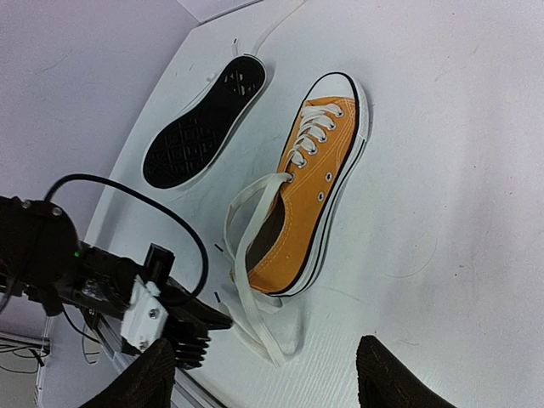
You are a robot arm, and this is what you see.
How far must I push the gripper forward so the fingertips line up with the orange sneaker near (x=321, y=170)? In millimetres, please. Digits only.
176
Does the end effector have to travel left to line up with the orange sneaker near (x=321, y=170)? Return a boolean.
false
